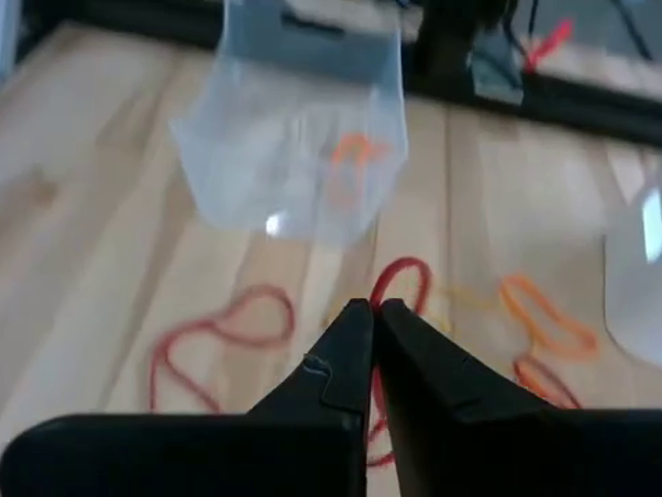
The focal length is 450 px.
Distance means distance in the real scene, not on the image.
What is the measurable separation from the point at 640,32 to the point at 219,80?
11.001ft

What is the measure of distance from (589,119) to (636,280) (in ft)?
0.734

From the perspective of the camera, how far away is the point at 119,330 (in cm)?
25.7

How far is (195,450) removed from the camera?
34 millimetres

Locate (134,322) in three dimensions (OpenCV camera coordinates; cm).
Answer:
(-11.3, 4.2, 26.1)

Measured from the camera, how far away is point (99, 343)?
25.1 centimetres

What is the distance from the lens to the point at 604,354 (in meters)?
0.293

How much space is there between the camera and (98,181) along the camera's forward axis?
31.9cm

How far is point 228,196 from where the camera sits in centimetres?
28.7

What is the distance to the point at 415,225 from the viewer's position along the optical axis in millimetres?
338

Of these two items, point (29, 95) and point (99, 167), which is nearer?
point (99, 167)

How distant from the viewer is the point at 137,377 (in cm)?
24.2

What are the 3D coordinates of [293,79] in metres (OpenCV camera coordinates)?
(-0.036, -0.160, 0.425)

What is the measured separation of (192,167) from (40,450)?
0.253 metres

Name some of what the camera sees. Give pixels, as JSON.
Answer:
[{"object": "thin red band", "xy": [392, 298]}]

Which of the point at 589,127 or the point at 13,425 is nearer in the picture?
the point at 13,425

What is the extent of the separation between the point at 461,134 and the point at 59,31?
1.282ft

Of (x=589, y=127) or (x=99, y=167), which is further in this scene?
(x=589, y=127)
